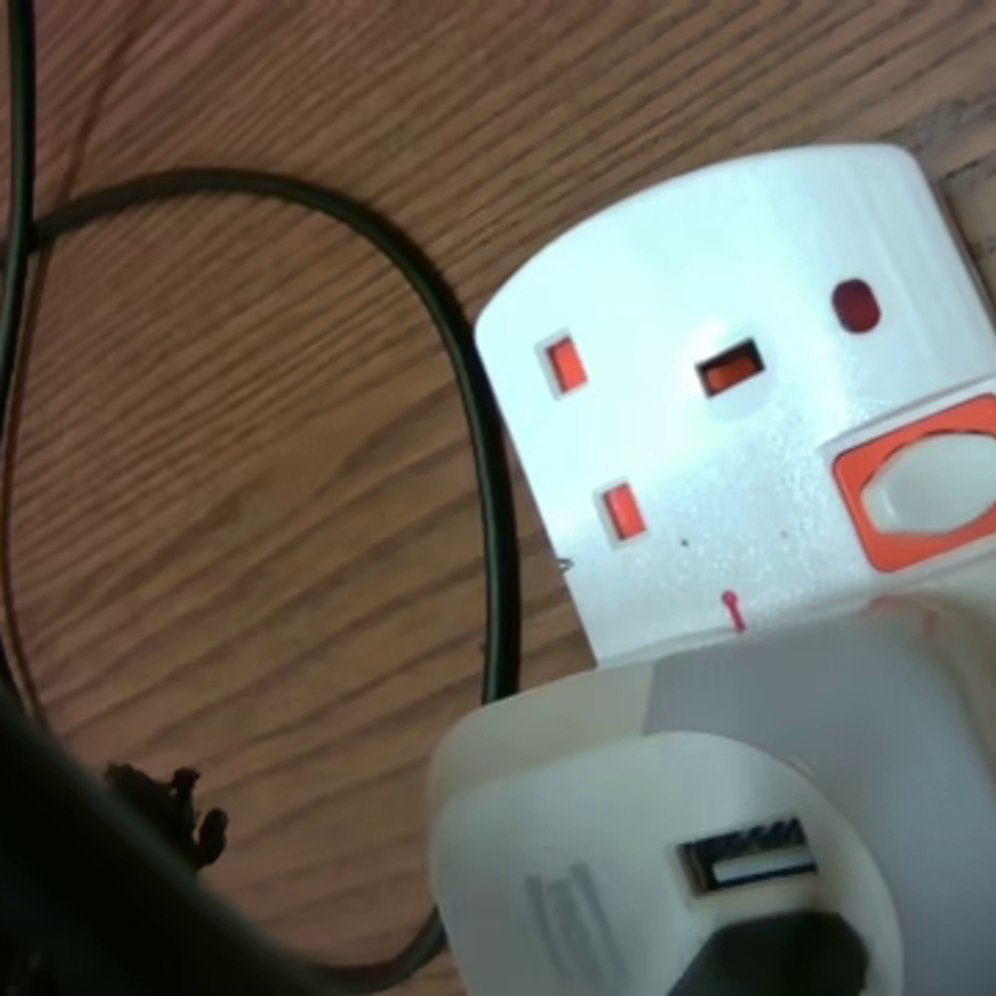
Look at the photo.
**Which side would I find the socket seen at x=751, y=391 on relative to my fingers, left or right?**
right

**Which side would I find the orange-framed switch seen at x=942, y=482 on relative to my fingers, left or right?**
right

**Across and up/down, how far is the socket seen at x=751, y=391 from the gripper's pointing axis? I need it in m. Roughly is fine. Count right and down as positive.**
[0.02, -0.04]

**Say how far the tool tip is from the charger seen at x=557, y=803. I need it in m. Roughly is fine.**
0.01

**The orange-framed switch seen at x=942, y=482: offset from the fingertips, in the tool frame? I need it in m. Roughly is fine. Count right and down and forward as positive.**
[0.04, -0.03, 0.02]

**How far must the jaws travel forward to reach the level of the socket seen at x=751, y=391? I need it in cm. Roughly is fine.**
4

